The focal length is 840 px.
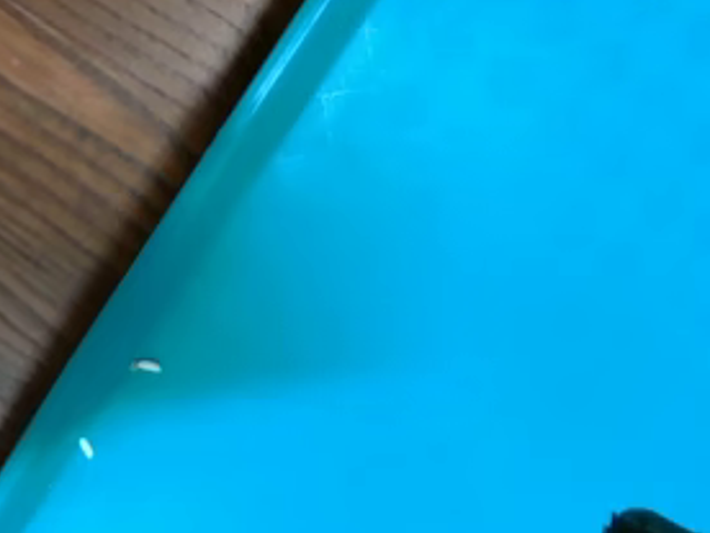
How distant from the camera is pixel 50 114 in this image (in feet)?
0.581

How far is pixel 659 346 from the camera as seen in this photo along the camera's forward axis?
24.2 cm

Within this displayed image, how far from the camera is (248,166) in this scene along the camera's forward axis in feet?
0.627

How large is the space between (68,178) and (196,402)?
64 millimetres

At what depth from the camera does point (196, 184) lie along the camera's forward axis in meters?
0.187

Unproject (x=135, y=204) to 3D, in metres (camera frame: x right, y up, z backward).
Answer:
(-0.051, 0.014, -0.189)

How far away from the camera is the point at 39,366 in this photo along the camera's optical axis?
7.62 inches

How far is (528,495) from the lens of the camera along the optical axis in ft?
0.802

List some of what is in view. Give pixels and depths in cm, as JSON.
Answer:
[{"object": "serving tray", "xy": [613, 297], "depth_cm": 23.3}]

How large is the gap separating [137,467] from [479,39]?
133mm

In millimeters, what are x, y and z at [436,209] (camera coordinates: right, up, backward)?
(18, 14, -210)

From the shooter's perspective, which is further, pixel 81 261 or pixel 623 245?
pixel 623 245

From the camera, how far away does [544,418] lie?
0.238m

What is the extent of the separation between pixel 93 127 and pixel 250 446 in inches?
3.54

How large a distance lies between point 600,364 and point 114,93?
0.146 m

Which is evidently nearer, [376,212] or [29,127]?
[29,127]

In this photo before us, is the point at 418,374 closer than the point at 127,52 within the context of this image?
No

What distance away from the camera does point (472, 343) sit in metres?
0.225
